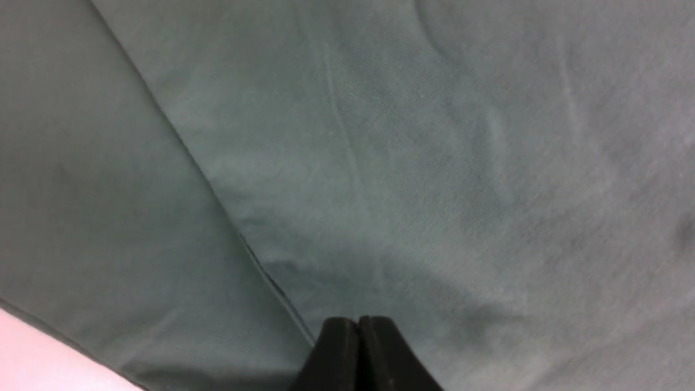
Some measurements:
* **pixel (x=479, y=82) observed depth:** 168 mm
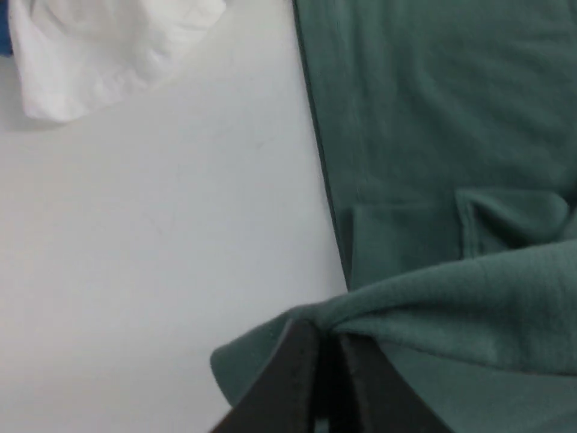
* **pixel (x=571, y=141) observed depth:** 266 mm
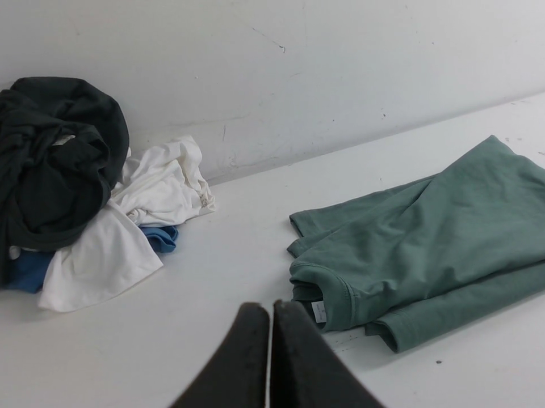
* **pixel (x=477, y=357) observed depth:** 430 mm
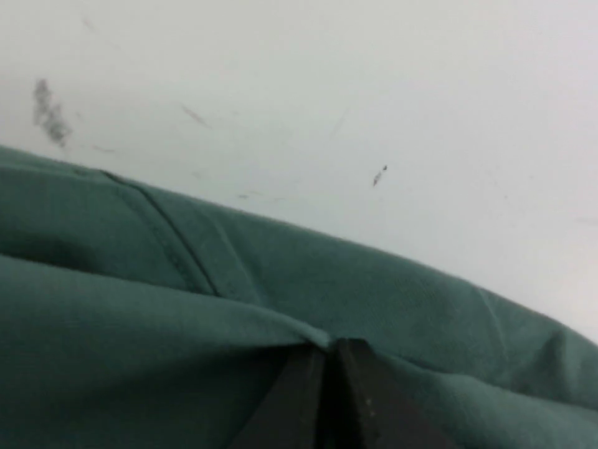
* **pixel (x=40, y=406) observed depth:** 122 mm
